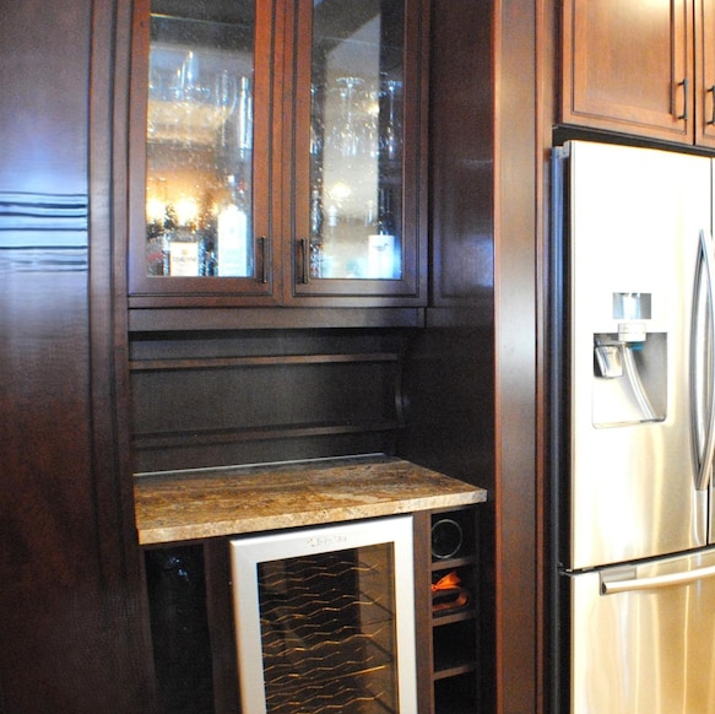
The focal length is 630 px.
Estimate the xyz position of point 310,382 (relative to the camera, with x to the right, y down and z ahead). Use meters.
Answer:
(-0.15, 0.08, 2.08)

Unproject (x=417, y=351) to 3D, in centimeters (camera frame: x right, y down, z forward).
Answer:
(19, -2, 201)

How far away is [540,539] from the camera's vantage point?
5.42 feet

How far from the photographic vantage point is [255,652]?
1.43 meters

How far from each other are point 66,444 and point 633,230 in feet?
4.86

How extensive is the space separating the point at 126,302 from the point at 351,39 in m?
0.99

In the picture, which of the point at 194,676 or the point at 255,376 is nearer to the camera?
the point at 194,676

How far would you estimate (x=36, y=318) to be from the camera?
133 centimetres

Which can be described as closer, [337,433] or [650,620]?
[650,620]

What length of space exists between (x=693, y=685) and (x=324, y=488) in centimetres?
121

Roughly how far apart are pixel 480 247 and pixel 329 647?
3.58 feet

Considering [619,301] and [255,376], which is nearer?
[619,301]

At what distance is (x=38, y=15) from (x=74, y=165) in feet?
1.03

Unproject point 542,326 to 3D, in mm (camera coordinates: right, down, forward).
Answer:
(478, -78, 1631)

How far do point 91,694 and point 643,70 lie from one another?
2106mm

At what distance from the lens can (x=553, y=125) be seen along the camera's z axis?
1663mm

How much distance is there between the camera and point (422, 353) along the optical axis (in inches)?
77.8

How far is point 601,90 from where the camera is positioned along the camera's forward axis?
170cm

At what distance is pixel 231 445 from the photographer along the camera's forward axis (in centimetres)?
199

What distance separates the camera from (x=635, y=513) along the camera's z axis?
1.69 meters

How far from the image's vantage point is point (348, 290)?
5.92ft
